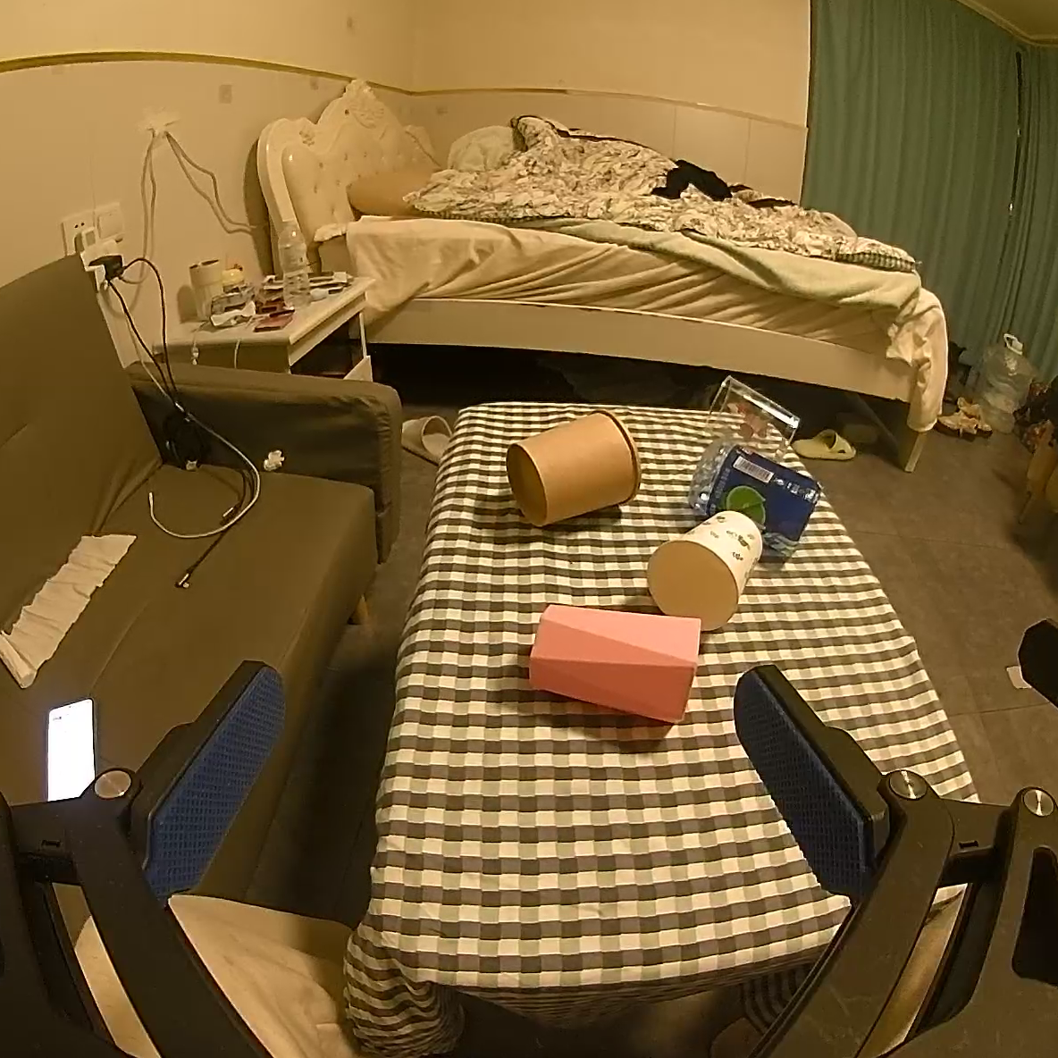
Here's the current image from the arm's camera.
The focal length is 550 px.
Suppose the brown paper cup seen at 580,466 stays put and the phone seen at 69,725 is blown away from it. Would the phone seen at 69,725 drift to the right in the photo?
No

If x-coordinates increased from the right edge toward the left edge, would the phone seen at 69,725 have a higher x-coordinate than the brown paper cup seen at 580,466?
Yes

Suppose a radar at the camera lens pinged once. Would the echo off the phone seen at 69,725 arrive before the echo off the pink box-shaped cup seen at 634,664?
No

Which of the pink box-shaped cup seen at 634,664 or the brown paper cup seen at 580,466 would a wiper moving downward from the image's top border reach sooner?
The brown paper cup

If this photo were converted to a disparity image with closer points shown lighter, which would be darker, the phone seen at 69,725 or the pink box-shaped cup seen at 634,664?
The phone

